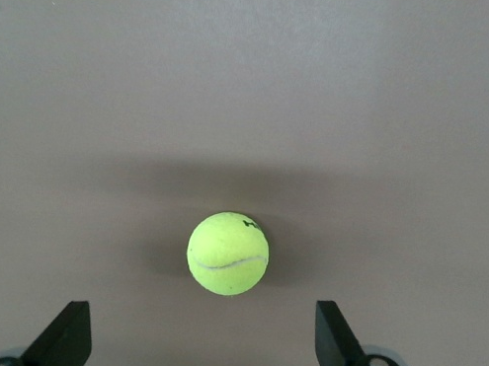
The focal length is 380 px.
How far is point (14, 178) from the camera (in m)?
0.34
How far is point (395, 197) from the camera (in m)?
0.33
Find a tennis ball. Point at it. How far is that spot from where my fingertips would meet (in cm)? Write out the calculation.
Where the fingertips would meet: at (204, 307), depth ≈ 16.4 cm
Tennis ball: at (228, 248), depth ≈ 29.4 cm
Ahead = object depth - fingertip depth = 29.4 - 16.4 = 13.0 cm
Right of the fingertips ≈ 1.1 cm
Down from the fingertips ≈ 0.3 cm
Distance = √(ahead² + right² + down²) = √(13.0² + 1.1² + 0.3²) = 13.0 cm
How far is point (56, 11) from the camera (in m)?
0.31
